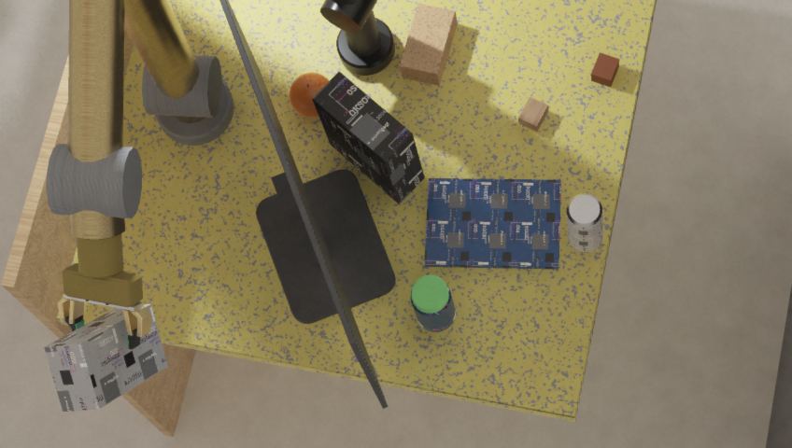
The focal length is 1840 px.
Question: Say whether the box located at (103,361) sits closer to the lens than point (270,50) does. (Y/N)
Answer: Y.

Question: What's the distance to the can located at (585,222) from the camera position (meters)?
Answer: Looks like 2.70 m.

Question: Distance of the block located at (533,114) from the lens (meters)?
Answer: The block located at (533,114) sits about 2.88 m away.

